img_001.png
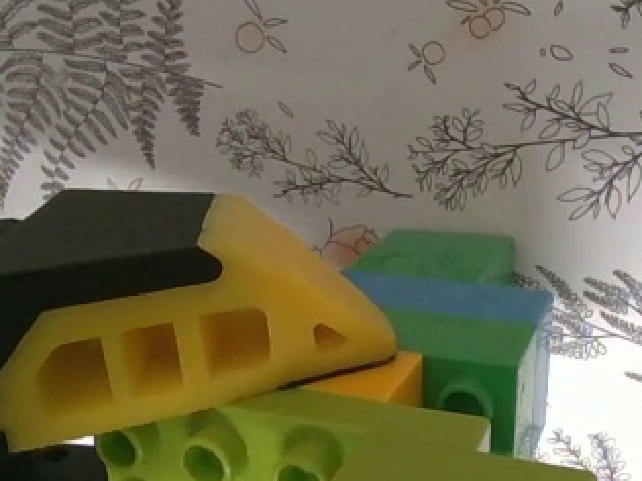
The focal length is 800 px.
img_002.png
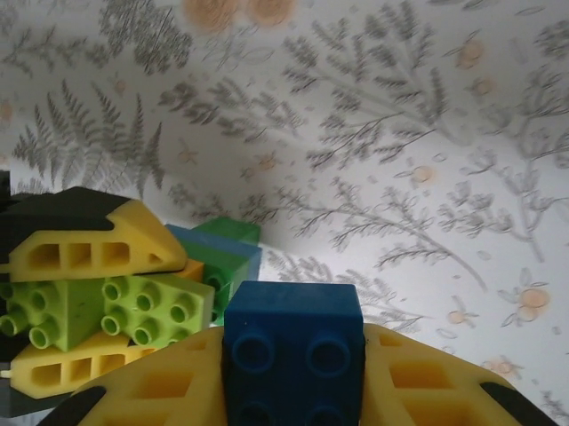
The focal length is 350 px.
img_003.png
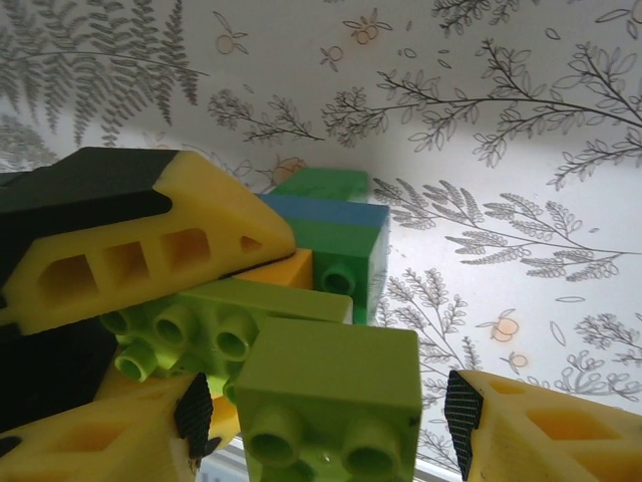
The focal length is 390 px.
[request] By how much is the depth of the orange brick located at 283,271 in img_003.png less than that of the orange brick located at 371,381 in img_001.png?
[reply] 2.6 cm
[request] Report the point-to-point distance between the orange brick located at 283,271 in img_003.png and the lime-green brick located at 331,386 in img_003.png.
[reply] 4.0 cm
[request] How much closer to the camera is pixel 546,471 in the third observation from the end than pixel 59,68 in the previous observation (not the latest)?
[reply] 17.5 cm
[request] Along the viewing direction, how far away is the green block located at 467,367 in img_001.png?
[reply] 13.0 cm
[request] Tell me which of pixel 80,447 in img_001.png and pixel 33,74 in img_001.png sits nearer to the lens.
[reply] pixel 80,447 in img_001.png
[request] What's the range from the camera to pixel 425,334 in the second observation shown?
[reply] 21.6 cm
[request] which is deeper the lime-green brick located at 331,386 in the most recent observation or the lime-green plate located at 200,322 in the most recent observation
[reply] the lime-green plate
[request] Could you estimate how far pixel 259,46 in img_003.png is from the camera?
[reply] 17.2 cm
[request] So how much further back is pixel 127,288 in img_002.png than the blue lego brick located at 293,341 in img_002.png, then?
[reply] 6.9 cm
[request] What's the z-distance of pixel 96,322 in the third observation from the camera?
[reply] 13.3 cm
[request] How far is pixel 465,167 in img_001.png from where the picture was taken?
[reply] 20.5 cm
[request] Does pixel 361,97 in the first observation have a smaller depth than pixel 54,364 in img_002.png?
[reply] nope
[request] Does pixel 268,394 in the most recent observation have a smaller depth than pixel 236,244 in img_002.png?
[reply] yep
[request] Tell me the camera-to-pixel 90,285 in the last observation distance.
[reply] 8.3 cm
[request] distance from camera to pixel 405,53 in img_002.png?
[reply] 19.3 cm
